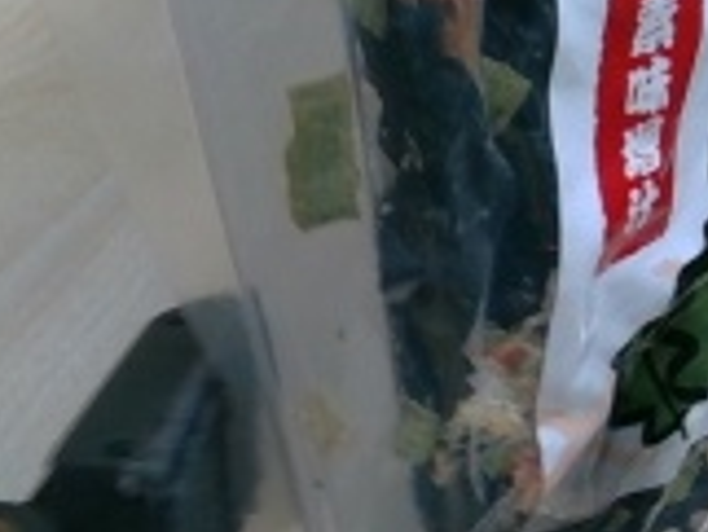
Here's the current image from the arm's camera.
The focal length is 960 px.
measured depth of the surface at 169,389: 84 millimetres.
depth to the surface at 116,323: 178 millimetres.
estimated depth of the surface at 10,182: 191 millimetres.
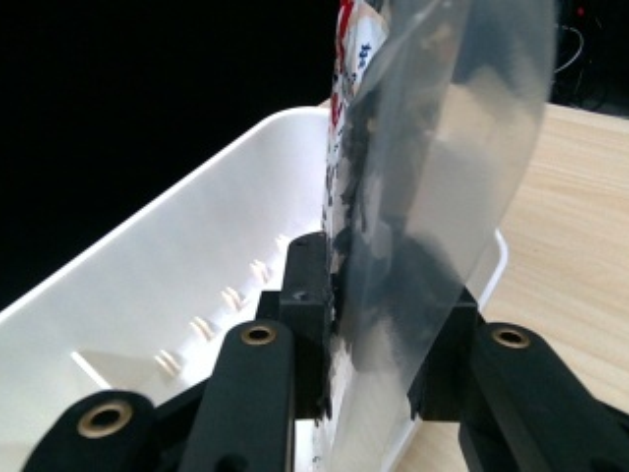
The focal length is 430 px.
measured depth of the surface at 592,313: 227 millimetres.
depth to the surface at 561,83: 1330 millimetres.
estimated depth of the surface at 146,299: 225 millimetres.
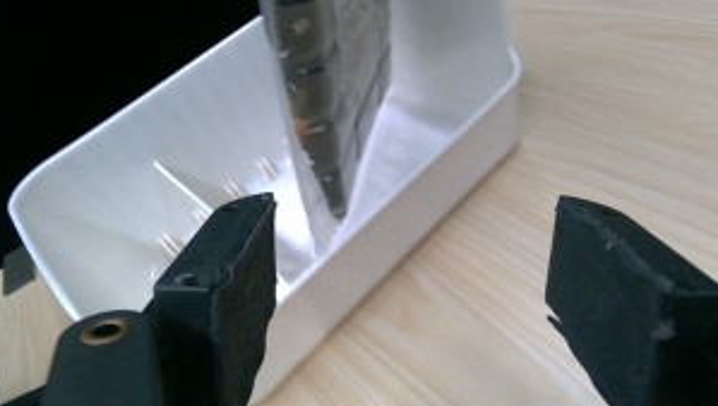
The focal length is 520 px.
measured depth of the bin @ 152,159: 292 millimetres.
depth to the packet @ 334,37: 190 millimetres.
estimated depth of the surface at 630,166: 259 millimetres.
